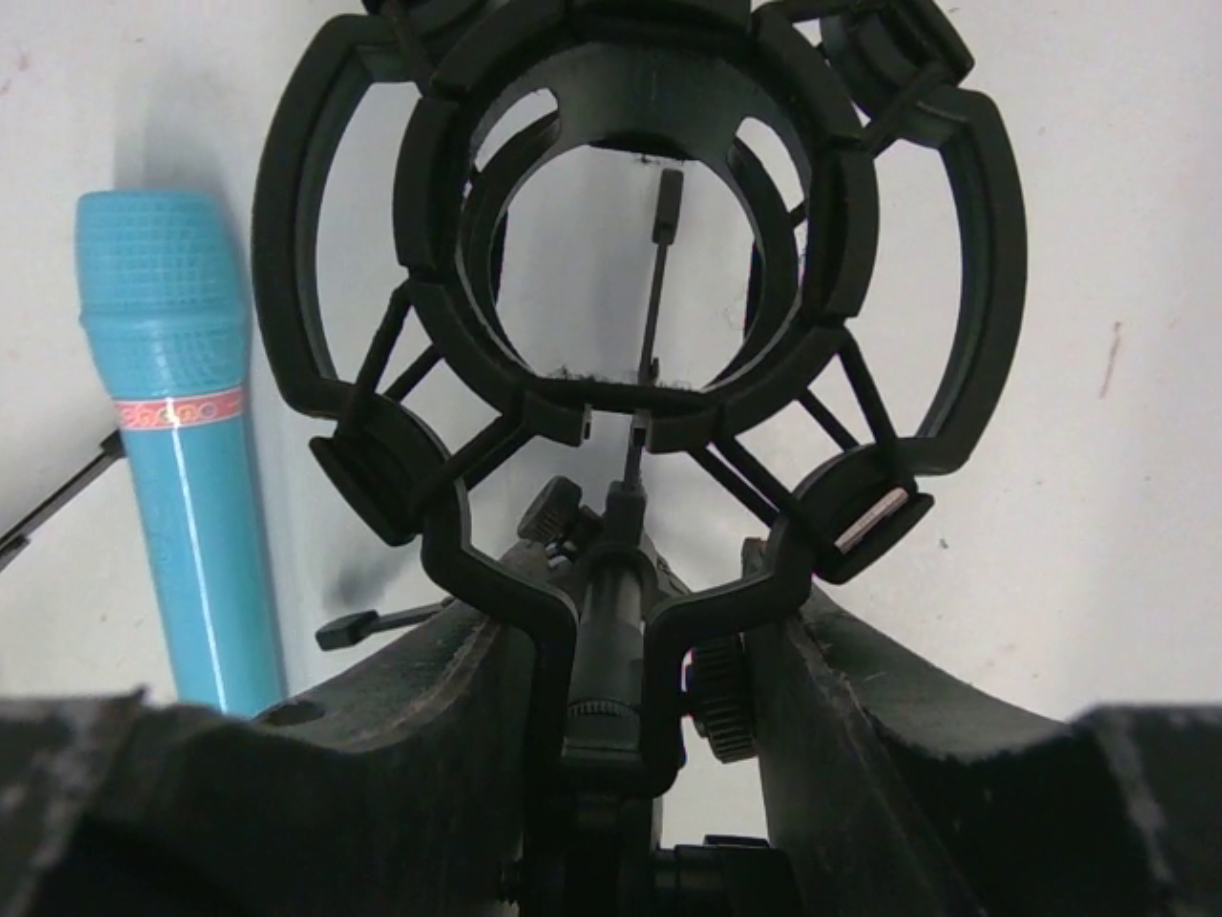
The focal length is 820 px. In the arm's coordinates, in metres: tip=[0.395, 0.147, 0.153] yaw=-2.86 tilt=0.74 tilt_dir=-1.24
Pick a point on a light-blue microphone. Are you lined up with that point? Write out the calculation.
Light-blue microphone: pixel (161, 285)
Spot straight below the gripper: (645, 556)
Offset right in the picture ~ -0.147 m
Offset up in the picture ~ 0.054 m
Picture right, in the arm's axes = (cos(yaw), sin(yaw)) = (cos(-2.86), sin(-2.86)) = (-0.961, -0.278)
Picture up, in the arm's axes = (-sin(yaw), cos(yaw)) = (0.278, -0.961)
Move = offset right * picture right + offset up * picture up = -0.147 * (-0.961, -0.278) + 0.054 * (0.278, -0.961) = (0.156, -0.011) m
Target = tip + move = (0.395, 0.147) + (0.156, -0.011) = (0.551, 0.136) m
Length of the move = sqrt(0.156**2 + (-0.011)**2) = 0.156 m
Lined up (within 0.02 m)? 0.156 >= 0.02, so no
